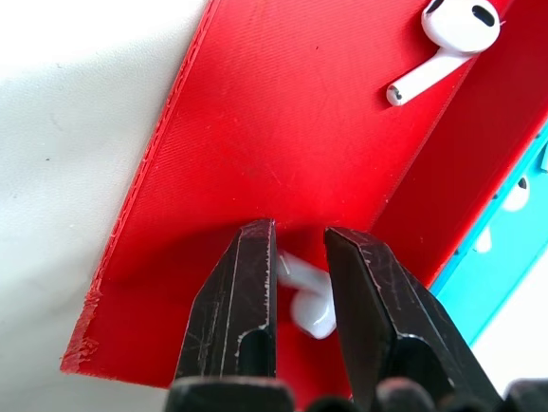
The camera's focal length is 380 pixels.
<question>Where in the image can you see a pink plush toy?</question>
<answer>pink plush toy not found</answer>
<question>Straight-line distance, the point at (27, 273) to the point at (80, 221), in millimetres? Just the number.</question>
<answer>21</answer>
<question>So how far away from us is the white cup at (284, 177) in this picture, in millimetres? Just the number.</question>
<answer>white cup not found</answer>
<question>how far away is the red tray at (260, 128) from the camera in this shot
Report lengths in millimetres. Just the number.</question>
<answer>97</answer>
